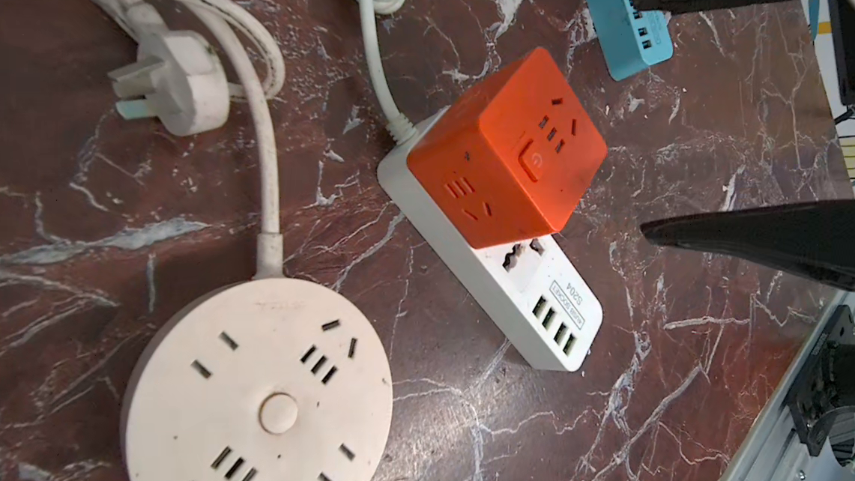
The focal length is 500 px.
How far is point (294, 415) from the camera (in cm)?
20.0
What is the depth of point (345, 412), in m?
0.214
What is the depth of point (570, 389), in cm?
33.7
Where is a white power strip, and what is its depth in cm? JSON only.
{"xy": [524, 282], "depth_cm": 28.2}
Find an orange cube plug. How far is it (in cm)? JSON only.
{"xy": [508, 157], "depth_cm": 20.5}
